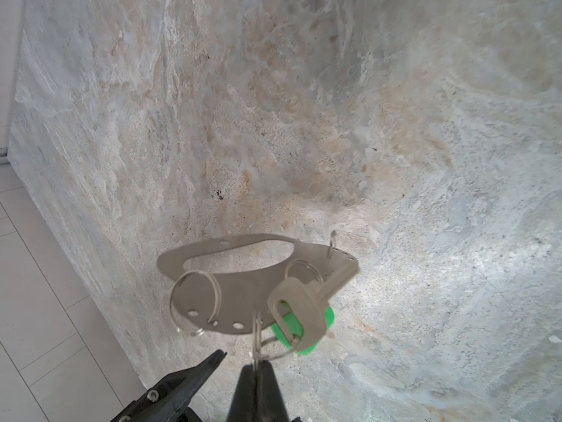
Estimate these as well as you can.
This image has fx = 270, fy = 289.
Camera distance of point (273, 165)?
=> The camera is 26.7 centimeters from point (273, 165).
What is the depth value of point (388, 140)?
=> Maybe 21.7 centimeters.
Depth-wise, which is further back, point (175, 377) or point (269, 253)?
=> Point (269, 253) is the farther one.
